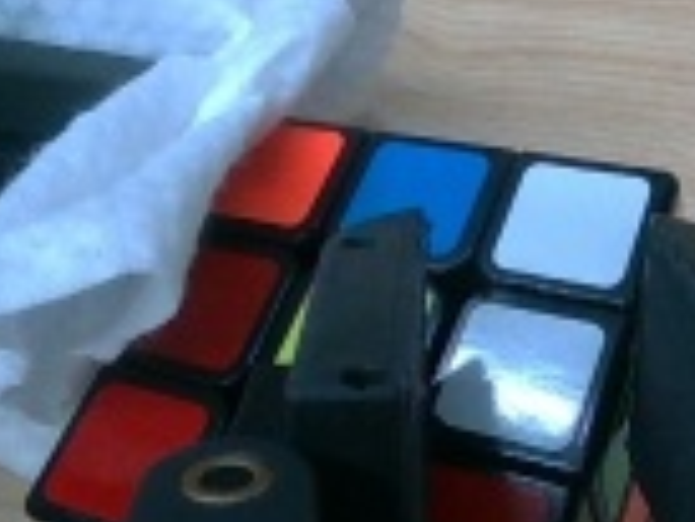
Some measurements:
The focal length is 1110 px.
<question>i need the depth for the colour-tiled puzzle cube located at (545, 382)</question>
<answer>The colour-tiled puzzle cube located at (545, 382) sits about 9.2 centimeters away.</answer>
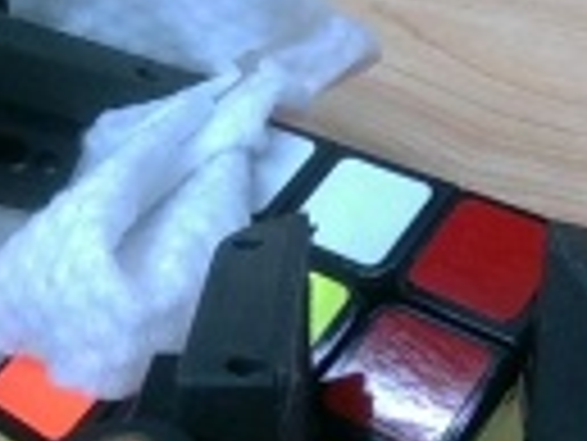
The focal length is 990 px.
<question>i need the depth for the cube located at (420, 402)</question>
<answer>The cube located at (420, 402) sits about 9.0 centimeters away.</answer>
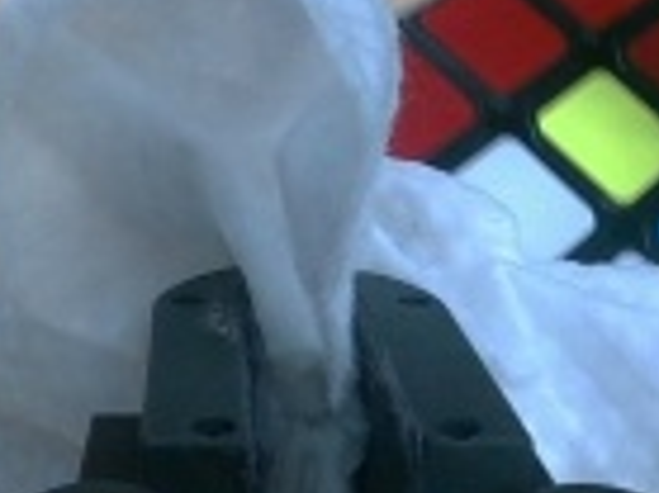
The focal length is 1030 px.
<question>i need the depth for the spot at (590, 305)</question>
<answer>The spot at (590, 305) sits about 9.2 centimeters away.</answer>
